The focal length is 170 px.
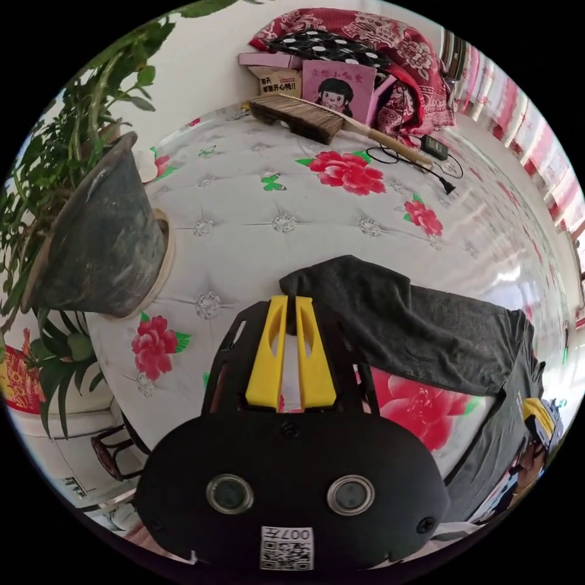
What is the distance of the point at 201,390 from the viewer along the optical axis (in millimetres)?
156

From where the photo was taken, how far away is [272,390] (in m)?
0.063

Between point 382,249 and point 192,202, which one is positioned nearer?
point 382,249

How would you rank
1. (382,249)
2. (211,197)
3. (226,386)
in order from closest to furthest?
(226,386), (382,249), (211,197)

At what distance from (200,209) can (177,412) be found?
0.287 metres

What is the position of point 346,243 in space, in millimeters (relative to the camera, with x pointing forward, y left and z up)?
(199, -65, 66)

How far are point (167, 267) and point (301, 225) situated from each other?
0.185 meters

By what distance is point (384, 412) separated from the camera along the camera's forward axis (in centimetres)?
14.2

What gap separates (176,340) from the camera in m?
0.172

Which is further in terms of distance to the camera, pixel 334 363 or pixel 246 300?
pixel 246 300

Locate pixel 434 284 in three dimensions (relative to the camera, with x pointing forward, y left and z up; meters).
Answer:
(0.183, -0.188, 0.016)

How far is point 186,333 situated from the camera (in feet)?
0.574

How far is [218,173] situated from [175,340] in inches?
11.63

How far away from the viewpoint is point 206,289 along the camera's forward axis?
0.624ft

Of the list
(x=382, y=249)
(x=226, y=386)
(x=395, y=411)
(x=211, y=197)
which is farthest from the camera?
(x=211, y=197)

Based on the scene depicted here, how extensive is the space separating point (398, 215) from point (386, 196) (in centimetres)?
4.2

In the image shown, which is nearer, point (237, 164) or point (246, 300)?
point (246, 300)

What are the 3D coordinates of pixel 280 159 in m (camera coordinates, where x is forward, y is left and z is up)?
(0.258, 0.025, 0.257)

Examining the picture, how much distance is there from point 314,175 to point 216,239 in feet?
0.623

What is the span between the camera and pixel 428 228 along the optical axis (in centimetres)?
21.2

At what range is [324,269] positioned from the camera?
188 mm

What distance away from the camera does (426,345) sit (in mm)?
160

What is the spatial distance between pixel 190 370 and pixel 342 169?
38.3cm
